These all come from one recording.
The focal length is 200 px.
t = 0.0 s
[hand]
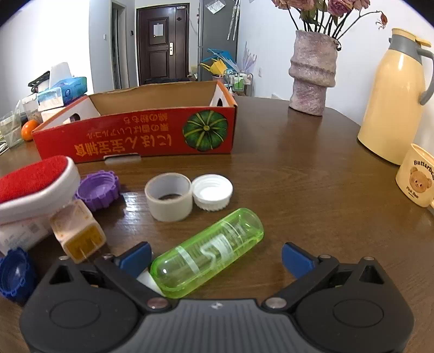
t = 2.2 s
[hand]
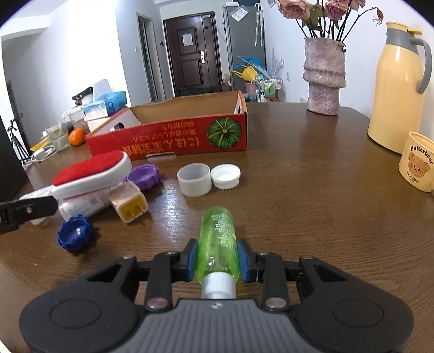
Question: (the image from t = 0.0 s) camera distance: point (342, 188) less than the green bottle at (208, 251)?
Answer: Nope.

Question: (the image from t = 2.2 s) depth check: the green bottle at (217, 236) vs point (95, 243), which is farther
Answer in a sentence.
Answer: Measured from the camera, the farther of the green bottle at (217, 236) and point (95, 243) is point (95, 243).

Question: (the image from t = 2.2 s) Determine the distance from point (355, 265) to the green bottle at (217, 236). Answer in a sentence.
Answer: The estimated distance from the green bottle at (217, 236) to point (355, 265) is 147 mm.

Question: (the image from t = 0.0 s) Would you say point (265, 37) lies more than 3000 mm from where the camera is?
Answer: Nope.

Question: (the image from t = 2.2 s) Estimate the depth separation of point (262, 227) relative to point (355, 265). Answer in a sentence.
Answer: Along the optical axis, point (262, 227) is offset behind point (355, 265) by 56 mm.

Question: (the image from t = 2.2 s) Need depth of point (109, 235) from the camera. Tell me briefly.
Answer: The range from the camera to point (109, 235) is 224 mm.

